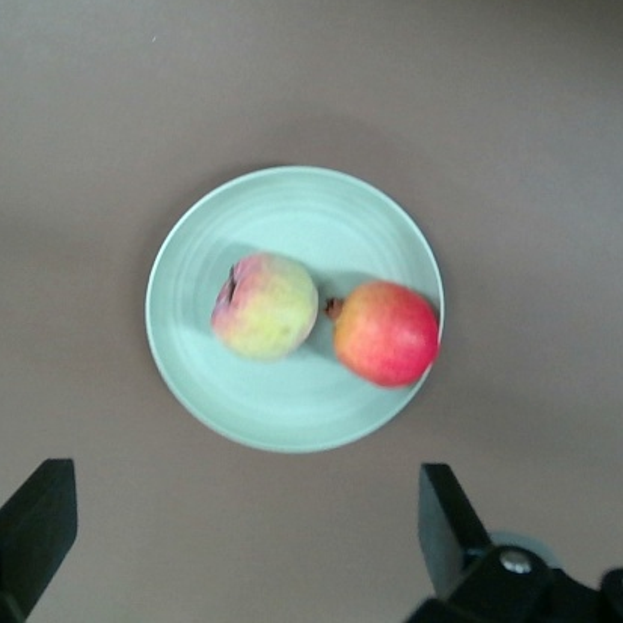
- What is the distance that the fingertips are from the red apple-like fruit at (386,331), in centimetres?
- I estimate 26 centimetres.
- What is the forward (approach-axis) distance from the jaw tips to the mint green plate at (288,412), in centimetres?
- The mint green plate at (288,412) is 30 centimetres ahead.
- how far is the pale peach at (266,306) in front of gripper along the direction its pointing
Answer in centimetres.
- 23 centimetres along the approach axis.
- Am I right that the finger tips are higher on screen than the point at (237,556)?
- Yes.
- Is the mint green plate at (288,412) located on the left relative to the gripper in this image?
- No.
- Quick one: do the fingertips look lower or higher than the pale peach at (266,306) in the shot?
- The fingertips are lower in the shot.
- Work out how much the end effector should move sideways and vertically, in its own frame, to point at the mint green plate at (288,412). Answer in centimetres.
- Aligning the claw with the mint green plate at (288,412) in the end effector's frame takes 1 centimetre right and 10 centimetres down.
